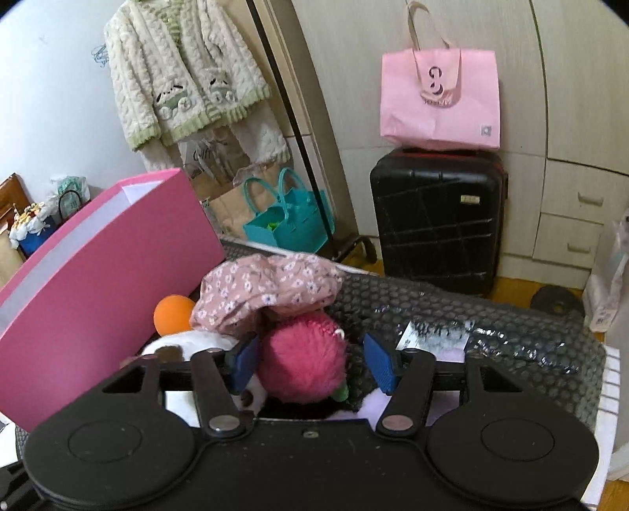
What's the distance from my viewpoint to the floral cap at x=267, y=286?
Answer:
From the viewpoint of this photo, the floral cap at x=267, y=286 is 147 mm away.
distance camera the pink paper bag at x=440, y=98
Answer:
The estimated depth of the pink paper bag at x=440, y=98 from the camera is 568 mm.
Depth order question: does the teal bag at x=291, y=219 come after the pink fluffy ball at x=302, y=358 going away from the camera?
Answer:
yep
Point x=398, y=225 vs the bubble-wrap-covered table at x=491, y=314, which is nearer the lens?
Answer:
In this photo, of point x=398, y=225 and the bubble-wrap-covered table at x=491, y=314, the one closer to the camera is the bubble-wrap-covered table at x=491, y=314.
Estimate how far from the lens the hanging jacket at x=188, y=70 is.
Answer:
The z-distance from the camera to the hanging jacket at x=188, y=70 is 784 mm.
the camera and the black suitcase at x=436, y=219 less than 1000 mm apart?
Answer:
yep
